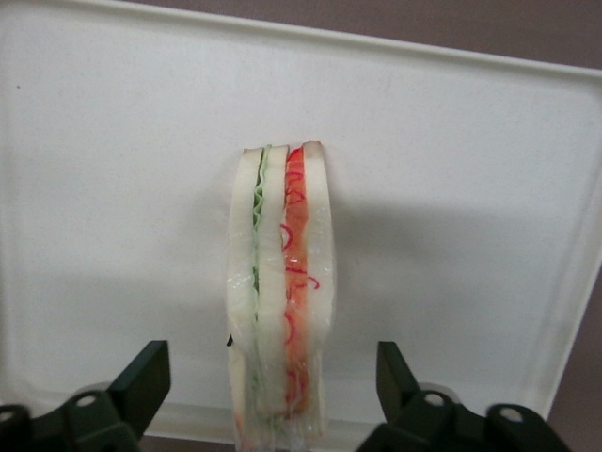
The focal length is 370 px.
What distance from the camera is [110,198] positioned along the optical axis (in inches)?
8.69

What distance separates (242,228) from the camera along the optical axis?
0.17m

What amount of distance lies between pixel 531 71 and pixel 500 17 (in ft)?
0.11

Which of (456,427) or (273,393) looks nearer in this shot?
(456,427)

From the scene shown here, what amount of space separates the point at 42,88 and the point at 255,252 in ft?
0.53

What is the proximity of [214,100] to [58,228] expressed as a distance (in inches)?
4.98

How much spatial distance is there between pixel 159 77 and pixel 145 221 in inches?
3.33

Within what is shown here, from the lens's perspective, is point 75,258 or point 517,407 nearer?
point 517,407

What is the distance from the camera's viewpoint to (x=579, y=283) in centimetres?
23.4

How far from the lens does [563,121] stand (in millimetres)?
210

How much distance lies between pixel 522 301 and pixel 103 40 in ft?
0.98

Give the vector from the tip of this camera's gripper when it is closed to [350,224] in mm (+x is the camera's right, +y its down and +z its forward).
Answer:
(41, -56, 61)

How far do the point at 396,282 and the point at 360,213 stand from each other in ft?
0.17

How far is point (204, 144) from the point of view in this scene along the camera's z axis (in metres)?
0.21

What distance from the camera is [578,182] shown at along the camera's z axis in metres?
0.22

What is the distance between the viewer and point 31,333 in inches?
9.58

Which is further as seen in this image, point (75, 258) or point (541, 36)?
point (75, 258)

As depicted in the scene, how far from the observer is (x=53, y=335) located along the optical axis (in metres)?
0.24

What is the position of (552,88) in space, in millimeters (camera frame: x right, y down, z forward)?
(141, -80, 206)

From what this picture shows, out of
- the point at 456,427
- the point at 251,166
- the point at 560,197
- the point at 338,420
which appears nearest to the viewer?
the point at 456,427

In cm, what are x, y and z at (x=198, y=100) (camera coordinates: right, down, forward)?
(-6.0, -7.4, 20.7)

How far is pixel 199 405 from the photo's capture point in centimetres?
25.8

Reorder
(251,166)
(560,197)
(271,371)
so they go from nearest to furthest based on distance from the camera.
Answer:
1. (271,371)
2. (251,166)
3. (560,197)

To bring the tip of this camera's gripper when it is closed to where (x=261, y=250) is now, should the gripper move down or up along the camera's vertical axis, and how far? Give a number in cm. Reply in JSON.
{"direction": "up", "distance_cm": 4.4}

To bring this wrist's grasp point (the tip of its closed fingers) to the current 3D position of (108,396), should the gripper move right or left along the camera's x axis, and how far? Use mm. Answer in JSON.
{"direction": "left", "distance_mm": 47}

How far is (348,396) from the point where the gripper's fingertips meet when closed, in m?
0.12

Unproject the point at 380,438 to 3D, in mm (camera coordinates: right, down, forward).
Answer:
(18, 48, 83)
